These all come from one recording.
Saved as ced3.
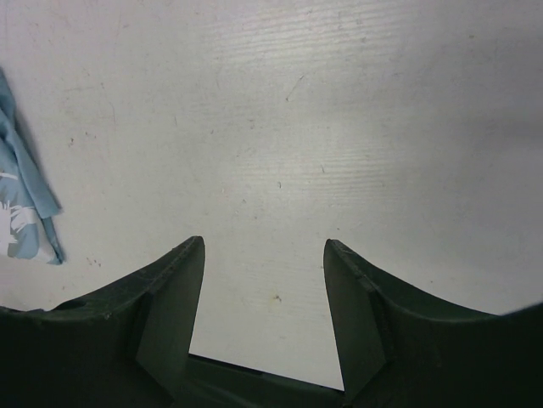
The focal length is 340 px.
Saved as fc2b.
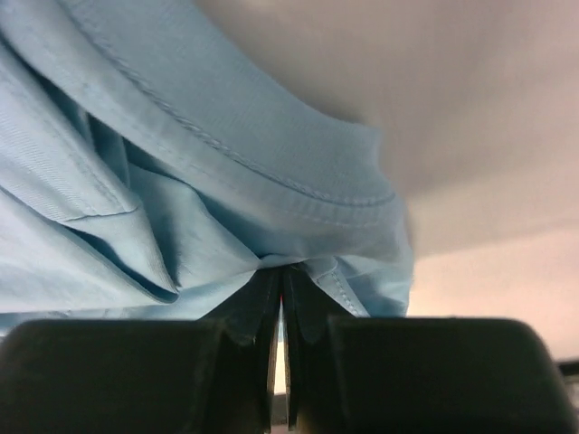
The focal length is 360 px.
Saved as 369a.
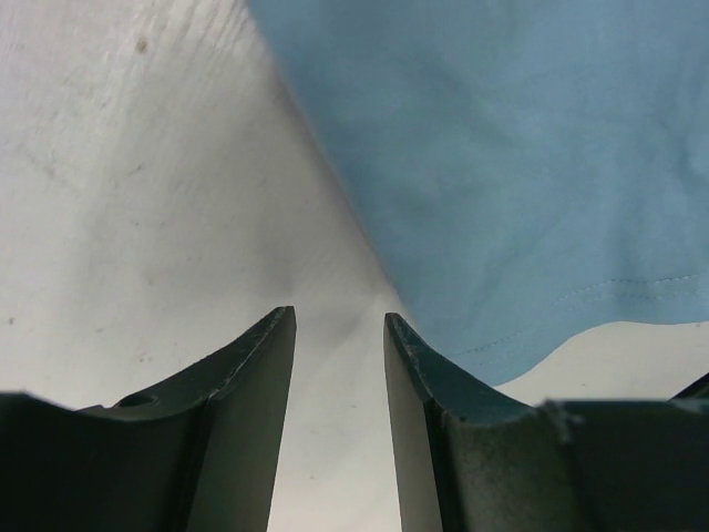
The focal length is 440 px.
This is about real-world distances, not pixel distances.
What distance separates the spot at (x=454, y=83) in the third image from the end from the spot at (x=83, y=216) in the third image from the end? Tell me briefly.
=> About 37.8cm.
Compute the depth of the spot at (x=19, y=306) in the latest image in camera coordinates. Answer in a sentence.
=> It's about 15.3cm away.
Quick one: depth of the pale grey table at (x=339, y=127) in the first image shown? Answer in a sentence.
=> I'd say 23.8cm.
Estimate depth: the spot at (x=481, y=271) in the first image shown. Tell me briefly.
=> Somewhere near 24.1cm.
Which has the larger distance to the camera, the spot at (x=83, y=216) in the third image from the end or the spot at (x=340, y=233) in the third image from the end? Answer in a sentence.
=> The spot at (x=83, y=216) in the third image from the end lies farther out.
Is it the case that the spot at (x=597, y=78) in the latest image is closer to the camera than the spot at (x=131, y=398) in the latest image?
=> No
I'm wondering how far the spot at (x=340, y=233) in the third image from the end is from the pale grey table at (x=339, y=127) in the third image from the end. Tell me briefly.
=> approx 8.4cm
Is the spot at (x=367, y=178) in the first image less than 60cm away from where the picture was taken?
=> Yes
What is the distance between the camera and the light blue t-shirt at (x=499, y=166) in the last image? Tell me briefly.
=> Looks like 14.2cm.
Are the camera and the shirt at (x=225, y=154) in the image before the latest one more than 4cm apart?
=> Yes
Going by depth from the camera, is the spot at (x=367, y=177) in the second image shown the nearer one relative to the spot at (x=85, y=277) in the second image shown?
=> Yes
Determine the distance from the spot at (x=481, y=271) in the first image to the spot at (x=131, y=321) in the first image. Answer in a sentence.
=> It's about 25.2cm.
